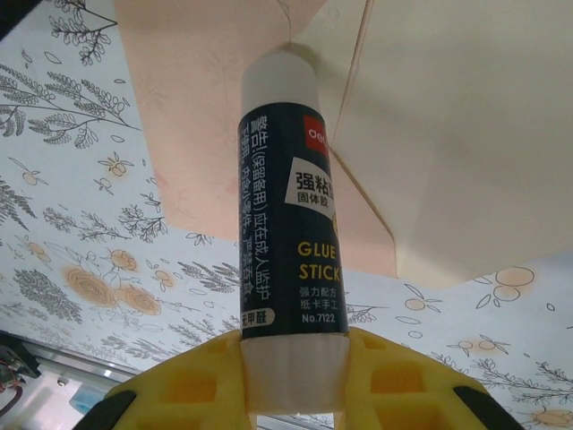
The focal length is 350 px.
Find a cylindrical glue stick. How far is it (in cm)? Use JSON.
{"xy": [295, 344], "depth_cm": 7.4}
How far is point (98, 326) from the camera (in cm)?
27.7
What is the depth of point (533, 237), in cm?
12.2
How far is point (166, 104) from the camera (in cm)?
13.1
